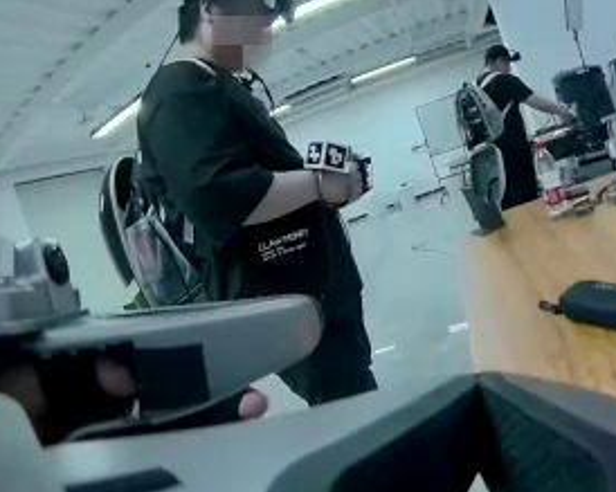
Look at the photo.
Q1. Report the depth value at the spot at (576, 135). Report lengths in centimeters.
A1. 164.4 centimeters

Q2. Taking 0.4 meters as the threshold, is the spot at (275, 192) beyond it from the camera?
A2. yes

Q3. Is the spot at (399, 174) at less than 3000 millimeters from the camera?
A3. no

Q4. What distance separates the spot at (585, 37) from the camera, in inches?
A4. 96.0 inches

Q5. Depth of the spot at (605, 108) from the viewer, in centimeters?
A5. 234.0 centimeters

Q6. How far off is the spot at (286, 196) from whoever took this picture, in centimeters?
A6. 73.2 centimeters

